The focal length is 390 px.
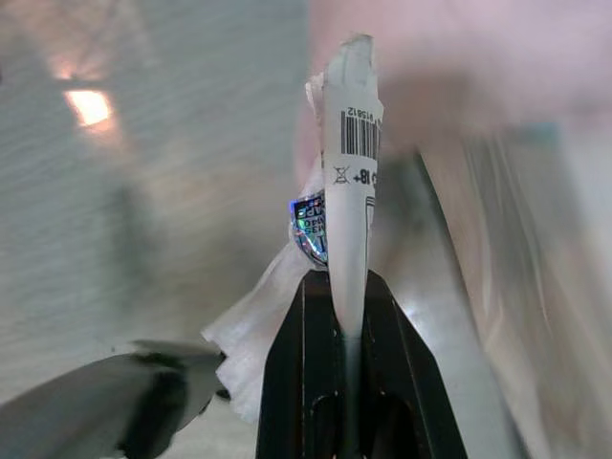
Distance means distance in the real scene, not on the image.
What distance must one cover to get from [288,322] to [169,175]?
31.48 inches

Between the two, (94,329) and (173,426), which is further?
(94,329)

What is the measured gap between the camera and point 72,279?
33.40 inches

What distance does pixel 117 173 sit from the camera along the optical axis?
2.777 ft

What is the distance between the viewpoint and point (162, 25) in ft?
2.811

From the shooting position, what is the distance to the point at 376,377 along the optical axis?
0.212ft

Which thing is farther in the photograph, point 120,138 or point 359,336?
point 120,138

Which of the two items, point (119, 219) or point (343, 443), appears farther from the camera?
point (119, 219)

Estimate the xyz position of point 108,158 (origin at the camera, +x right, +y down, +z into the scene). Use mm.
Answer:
(-436, -147, 856)

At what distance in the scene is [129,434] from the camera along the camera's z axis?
12.37 inches

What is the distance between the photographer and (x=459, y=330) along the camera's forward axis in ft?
2.033

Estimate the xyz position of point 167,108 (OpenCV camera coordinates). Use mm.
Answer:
(-296, -250, 832)

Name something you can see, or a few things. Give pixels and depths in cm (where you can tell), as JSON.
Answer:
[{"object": "barcode", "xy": [360, 135], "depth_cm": 8.3}, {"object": "crumpled white tissue", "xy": [263, 316]}]

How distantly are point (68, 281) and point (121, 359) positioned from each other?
0.586 metres

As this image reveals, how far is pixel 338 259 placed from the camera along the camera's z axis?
8.1cm

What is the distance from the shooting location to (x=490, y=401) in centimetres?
59.1

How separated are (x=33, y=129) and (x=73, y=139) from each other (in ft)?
0.367

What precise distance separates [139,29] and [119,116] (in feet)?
0.667
